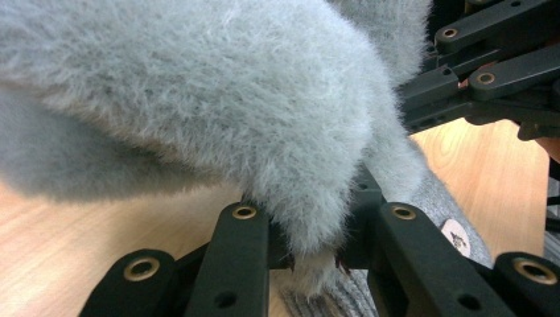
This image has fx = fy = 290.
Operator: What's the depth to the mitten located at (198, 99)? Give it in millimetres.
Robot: Depth: 73 mm.
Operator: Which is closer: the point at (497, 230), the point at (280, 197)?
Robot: The point at (280, 197) is nearer.
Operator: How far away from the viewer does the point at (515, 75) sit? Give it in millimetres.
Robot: 93 mm, roughly.
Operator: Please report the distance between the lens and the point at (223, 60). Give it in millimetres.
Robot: The point at (223, 60) sits about 73 mm away.
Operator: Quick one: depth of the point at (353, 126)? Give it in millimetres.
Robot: The depth is 85 mm.
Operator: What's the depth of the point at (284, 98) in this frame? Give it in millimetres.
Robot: Approximately 76 mm.
